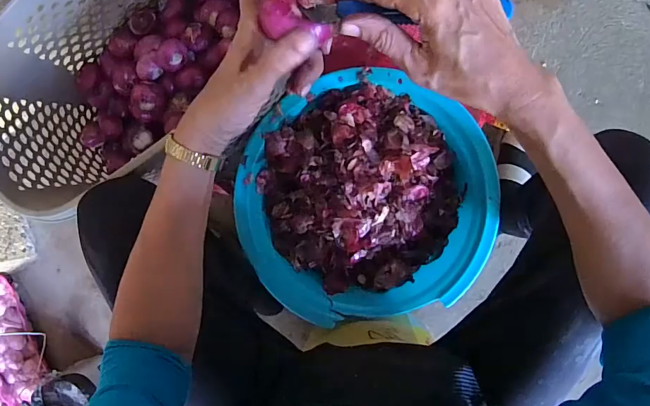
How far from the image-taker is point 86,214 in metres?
0.394

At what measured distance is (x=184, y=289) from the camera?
34.2 centimetres

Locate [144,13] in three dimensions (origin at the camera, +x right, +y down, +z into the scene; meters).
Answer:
(-0.291, -0.302, 0.614)

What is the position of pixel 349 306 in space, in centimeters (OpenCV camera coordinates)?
(4.1, 16.8, 69.6)

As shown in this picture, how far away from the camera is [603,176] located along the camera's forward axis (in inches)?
9.82

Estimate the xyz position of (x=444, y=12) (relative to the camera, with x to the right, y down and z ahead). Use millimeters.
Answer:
(74, -112, 239)

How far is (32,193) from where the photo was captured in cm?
48.9

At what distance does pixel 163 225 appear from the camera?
0.321 m

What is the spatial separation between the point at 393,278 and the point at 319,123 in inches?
11.45

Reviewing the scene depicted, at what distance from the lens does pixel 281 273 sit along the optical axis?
694 mm

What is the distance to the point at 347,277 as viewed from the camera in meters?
0.728

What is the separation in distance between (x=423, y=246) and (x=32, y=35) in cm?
71.5

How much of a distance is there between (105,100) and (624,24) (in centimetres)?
108.1

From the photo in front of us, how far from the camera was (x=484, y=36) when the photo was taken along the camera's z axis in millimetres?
241

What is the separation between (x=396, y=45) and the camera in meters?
0.267
